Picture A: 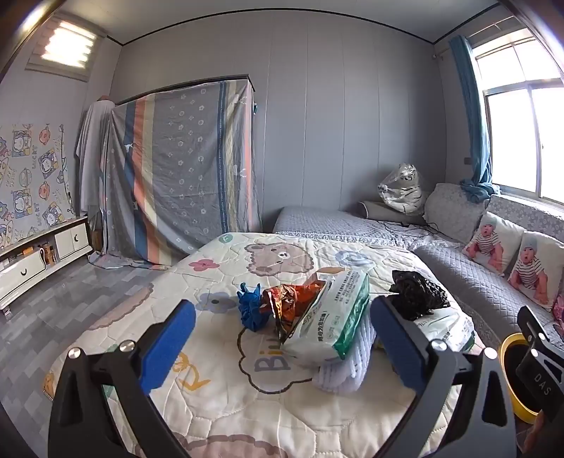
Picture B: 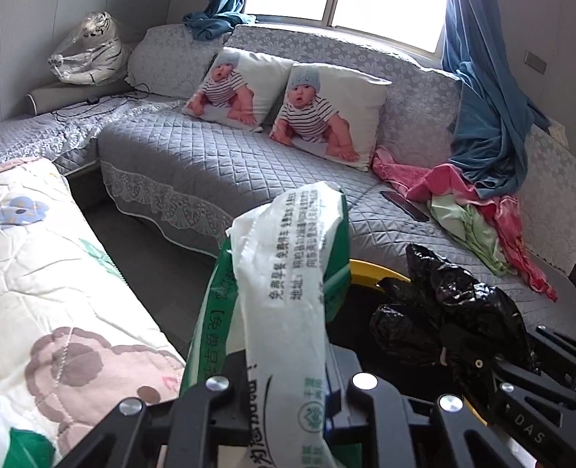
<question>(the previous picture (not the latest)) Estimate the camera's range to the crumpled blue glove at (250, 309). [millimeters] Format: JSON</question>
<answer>{"result_mm": 333}</answer>
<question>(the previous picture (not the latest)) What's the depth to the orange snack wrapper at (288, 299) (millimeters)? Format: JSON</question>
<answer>{"result_mm": 332}</answer>
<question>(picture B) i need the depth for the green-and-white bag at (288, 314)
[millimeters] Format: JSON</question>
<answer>{"result_mm": 79}</answer>
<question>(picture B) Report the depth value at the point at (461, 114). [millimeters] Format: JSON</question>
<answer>{"result_mm": 800}</answer>
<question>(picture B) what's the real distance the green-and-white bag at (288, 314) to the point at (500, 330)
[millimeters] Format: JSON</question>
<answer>{"result_mm": 136}</answer>
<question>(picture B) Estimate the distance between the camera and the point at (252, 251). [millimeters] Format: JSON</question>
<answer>{"result_mm": 96}</answer>
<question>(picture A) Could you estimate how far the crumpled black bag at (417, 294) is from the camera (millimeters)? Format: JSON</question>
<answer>{"result_mm": 282}</answer>
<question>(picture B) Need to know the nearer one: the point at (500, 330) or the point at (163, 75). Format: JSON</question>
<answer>{"result": "point at (500, 330)"}</answer>
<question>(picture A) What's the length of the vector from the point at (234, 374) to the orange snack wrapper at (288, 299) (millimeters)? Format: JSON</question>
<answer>{"result_mm": 143}</answer>
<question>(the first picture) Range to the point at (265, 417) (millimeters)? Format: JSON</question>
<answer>{"result_mm": 175}</answer>
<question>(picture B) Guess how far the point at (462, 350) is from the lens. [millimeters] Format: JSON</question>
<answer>{"result_mm": 138}</answer>
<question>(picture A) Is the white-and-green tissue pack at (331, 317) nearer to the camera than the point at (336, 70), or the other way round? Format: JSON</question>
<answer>{"result": "white-and-green tissue pack at (331, 317)"}</answer>
